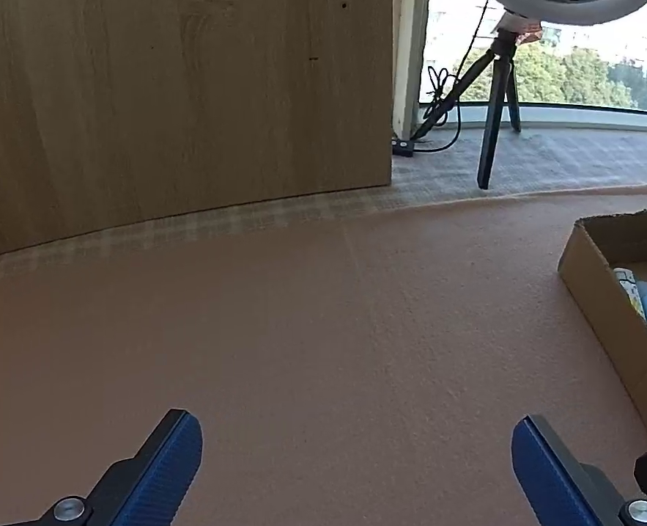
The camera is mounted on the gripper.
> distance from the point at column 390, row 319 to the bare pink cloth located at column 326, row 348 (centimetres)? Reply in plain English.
Looks like 6.1cm.
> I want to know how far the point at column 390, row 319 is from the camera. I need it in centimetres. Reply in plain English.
The point at column 390, row 319 sits about 37.0cm away.
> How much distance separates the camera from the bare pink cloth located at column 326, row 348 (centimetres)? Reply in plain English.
Somewhere near 35.1cm.
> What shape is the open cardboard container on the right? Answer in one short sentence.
It looks rectangular, like an open-topped box.
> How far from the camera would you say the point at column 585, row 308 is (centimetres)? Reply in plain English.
Depth: 36.1cm.
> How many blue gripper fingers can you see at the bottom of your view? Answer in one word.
Two
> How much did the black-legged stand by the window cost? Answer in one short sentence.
I can't tell its price from the photo.
